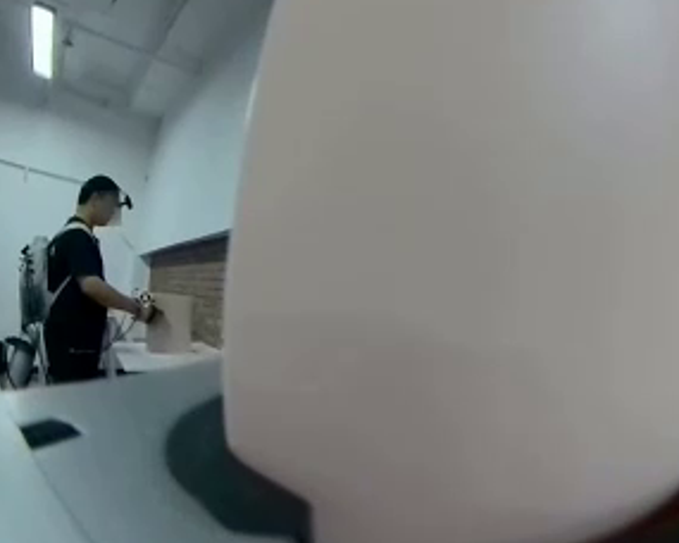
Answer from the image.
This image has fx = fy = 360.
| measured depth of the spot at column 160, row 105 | 420 cm |
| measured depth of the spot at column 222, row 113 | 239 cm |
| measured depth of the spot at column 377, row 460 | 6 cm |
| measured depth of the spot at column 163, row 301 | 204 cm |
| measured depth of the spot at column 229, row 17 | 251 cm |
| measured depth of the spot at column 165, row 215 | 337 cm |
